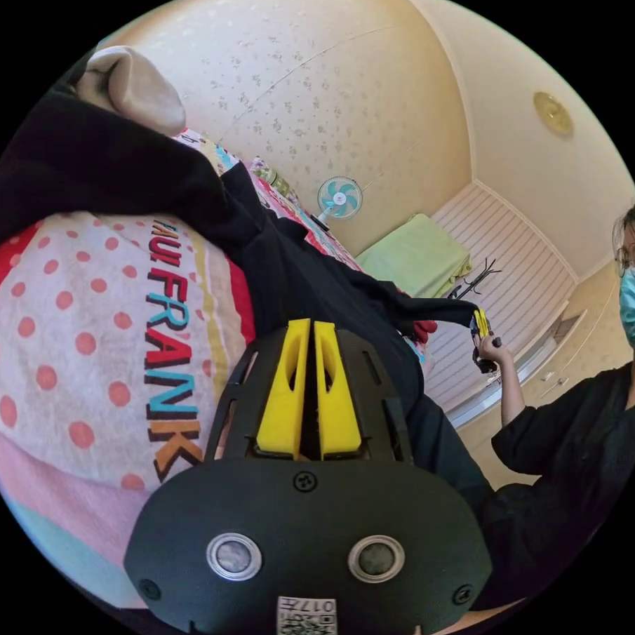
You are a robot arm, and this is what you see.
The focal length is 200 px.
Pixel (x=344, y=184) or pixel (x=175, y=290): which one is nearer the camera? -> pixel (x=175, y=290)
Pixel (x=457, y=390) or pixel (x=196, y=201): which one is nearer the camera? -> pixel (x=196, y=201)
Pixel (x=377, y=250) or pixel (x=325, y=203): which one is nearer the camera? -> pixel (x=325, y=203)
What is the direct line distance between pixel (x=325, y=203) and pixel (x=344, y=184)? Give it in m. -> 0.28 m
does pixel (x=379, y=222) exceed 3.7 m in distance from the camera -> no
Determine the distance from pixel (x=379, y=222) to pixel (x=196, y=201). Give it in m. -> 3.00 m
Measure the straight-line distance from pixel (x=457, y=390) to pixel (x=377, y=250). Give it in m. -> 2.49 m
